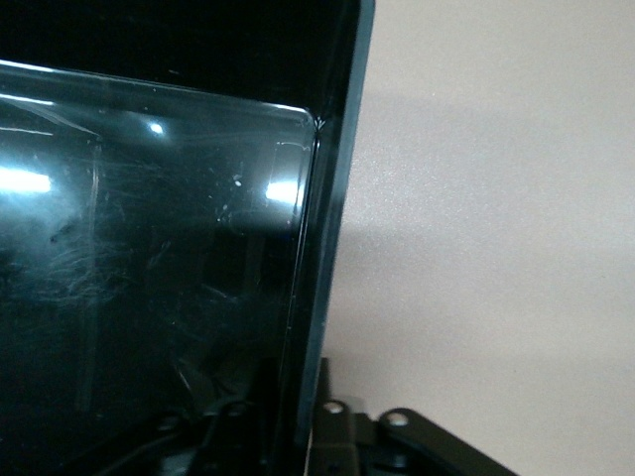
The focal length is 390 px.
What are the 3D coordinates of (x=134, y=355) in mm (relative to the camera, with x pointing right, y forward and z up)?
(-88, 180, -55)

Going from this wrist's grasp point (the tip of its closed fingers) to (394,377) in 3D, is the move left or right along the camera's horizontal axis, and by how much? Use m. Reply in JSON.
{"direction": "right", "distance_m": 0.048}

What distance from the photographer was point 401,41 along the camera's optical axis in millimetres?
186

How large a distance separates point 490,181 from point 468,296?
2.29 inches

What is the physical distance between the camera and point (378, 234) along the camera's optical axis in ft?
0.622

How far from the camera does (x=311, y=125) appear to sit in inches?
7.02

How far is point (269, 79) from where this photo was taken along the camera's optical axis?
0.156m

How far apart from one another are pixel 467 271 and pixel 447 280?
0.036 ft

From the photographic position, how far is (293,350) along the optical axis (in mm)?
143

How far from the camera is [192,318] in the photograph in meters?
0.182

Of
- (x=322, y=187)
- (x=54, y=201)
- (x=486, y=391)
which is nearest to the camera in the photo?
(x=322, y=187)

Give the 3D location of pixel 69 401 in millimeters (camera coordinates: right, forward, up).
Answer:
(-118, 180, -76)

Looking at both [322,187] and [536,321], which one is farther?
[536,321]

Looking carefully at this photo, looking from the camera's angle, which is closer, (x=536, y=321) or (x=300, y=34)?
(x=300, y=34)

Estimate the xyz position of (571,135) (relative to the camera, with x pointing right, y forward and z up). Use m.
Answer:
(0.126, 0.191, 0.052)

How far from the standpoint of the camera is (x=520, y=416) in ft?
0.643

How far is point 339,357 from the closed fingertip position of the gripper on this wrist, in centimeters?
3.5

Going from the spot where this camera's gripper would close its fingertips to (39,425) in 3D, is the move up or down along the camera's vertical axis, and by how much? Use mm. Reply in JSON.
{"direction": "down", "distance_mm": 28}

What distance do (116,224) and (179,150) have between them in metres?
0.046

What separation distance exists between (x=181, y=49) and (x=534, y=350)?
0.213 meters

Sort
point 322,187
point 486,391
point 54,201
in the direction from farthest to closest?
point 486,391
point 54,201
point 322,187

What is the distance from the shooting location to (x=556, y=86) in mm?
189

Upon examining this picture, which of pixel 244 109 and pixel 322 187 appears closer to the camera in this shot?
pixel 322 187

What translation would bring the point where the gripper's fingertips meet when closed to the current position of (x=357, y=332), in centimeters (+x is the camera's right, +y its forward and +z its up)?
(3.0, 2.8, 1.3)

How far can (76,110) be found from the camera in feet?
0.572

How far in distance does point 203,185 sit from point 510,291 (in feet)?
0.523

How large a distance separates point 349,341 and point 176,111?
138 millimetres
